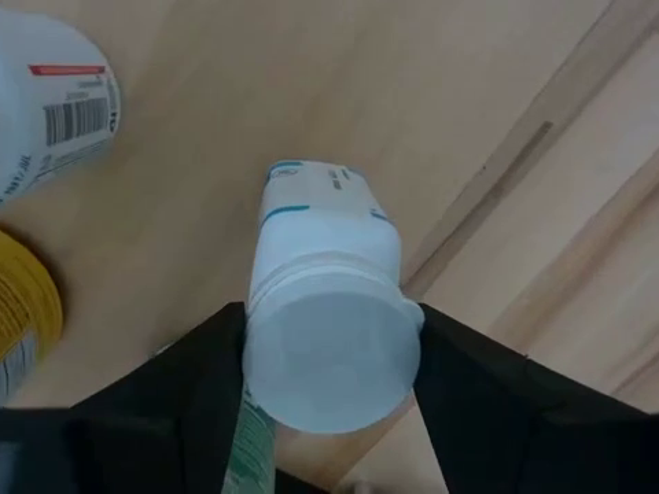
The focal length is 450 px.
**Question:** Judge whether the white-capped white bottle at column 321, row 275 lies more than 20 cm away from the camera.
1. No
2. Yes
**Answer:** 1

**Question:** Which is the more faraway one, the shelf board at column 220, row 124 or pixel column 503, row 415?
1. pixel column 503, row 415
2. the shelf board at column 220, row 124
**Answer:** 2

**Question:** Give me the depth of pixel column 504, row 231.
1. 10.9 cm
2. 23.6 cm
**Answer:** 2

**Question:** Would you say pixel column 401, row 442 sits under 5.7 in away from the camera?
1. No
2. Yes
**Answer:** 1

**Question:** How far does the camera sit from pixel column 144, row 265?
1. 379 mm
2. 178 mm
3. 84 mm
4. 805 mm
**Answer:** 2

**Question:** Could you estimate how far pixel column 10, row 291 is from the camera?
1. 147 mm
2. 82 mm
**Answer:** 1

